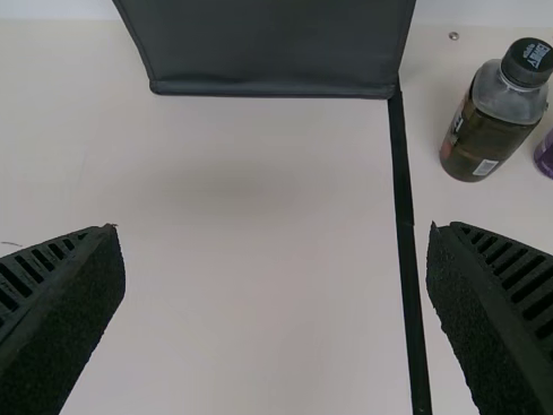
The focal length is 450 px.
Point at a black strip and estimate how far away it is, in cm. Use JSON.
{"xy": [425, 411], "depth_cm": 39.6}
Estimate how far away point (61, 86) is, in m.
0.547
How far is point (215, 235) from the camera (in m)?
0.466
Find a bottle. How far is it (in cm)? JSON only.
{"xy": [503, 105], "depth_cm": 38.2}
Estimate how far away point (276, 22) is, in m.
0.446
